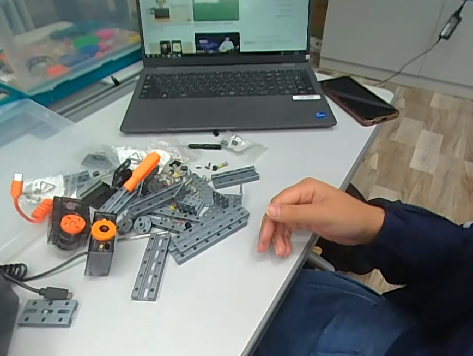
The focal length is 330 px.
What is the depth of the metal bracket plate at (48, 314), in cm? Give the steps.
Endpoints: (21, 313), (75, 313)
Actual size ≈ 5.2 cm
Size in the image = 75 − 21 = 54 px
Depth = focal length × actual size ÷ size in the image = 330 × 5.2 ÷ 54 = 31.8 cm
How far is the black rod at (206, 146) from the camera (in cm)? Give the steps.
Endpoints: (187, 146), (221, 146)
Actual size ≈ 5.3 cm
Size in the image = 221 − 187 = 34 px
Depth = focal length × actual size ÷ size in the image = 330 × 5.3 ÷ 34 = 51.4 cm
